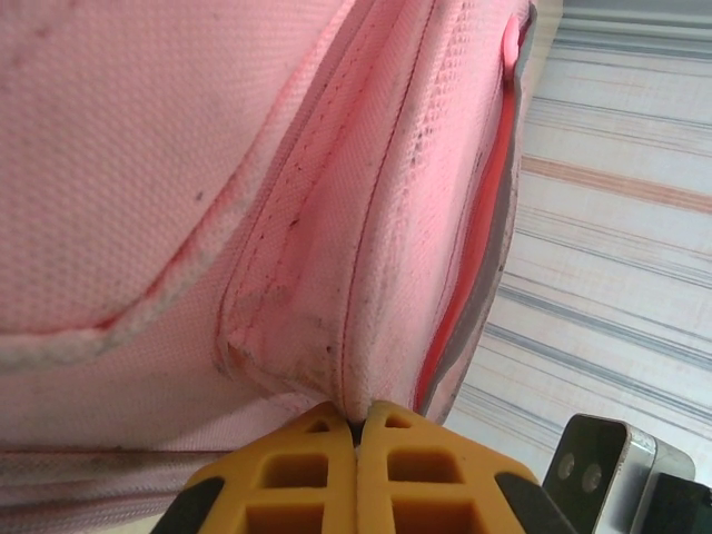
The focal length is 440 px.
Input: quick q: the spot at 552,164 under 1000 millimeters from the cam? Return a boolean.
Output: true
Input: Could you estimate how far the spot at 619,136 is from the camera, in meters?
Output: 0.702 meters
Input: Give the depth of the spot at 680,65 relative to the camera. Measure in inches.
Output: 26.5 inches
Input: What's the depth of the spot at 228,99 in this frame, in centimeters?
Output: 6.5 centimeters
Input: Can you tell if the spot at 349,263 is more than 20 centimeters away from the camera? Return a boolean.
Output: false
